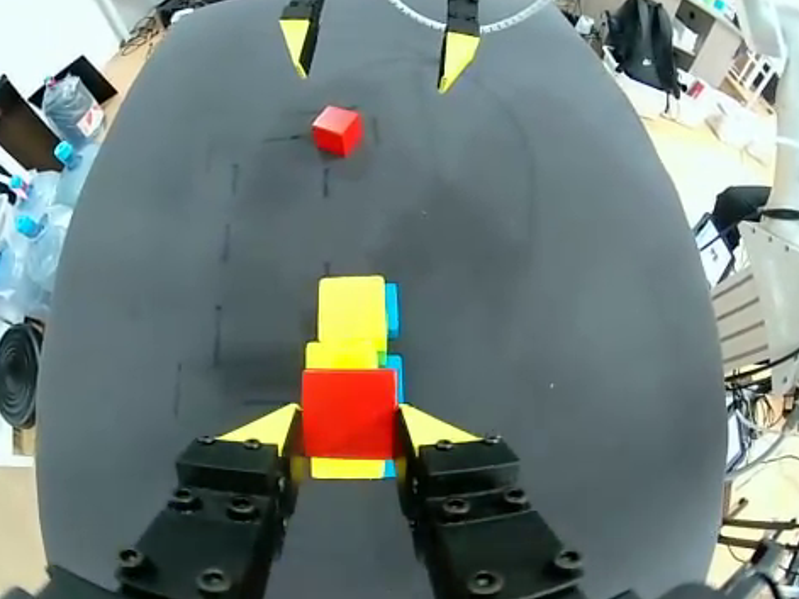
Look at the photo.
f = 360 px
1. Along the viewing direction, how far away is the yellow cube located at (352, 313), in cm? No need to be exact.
16 cm
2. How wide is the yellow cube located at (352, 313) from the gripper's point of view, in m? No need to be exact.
0.03 m
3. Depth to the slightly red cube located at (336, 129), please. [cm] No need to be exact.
28 cm
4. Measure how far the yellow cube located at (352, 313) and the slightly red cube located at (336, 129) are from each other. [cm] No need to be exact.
18 cm
